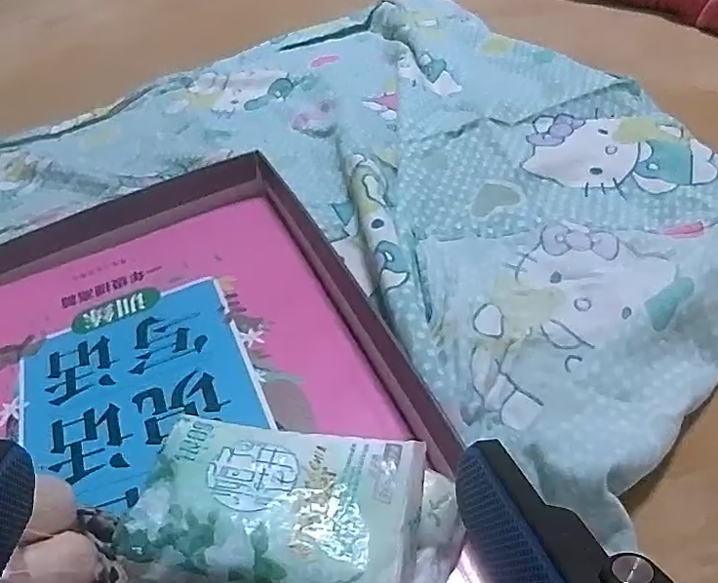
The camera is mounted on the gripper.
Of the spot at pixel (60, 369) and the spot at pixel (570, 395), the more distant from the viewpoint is the spot at pixel (60, 369).
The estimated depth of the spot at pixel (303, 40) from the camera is 57.2 centimetres.
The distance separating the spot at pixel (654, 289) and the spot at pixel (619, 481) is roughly 11.0 centimetres.
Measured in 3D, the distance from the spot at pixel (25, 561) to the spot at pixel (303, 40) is 54.3 centimetres.
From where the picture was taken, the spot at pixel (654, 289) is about 25.7 centimetres away.
